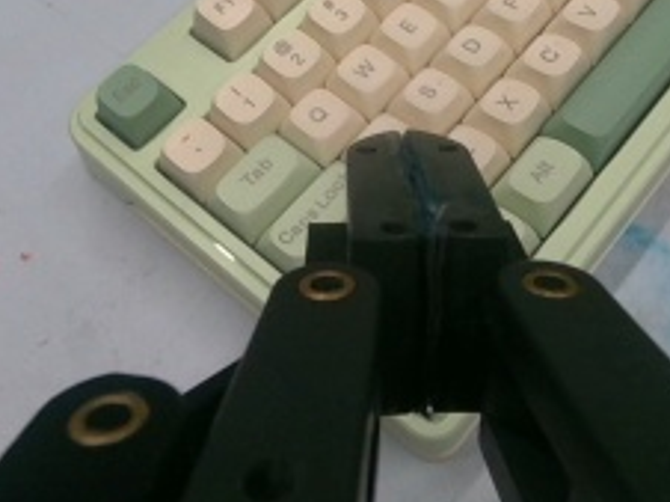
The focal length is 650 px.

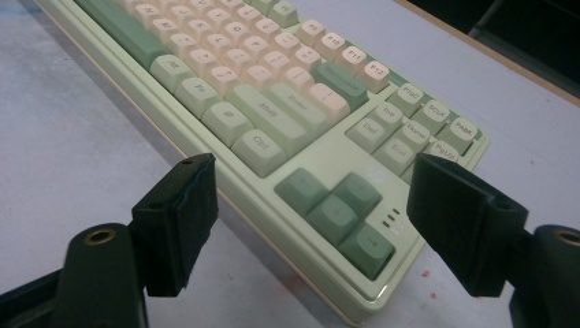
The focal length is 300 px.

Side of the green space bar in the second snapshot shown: left.
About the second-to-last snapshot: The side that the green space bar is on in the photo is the right.
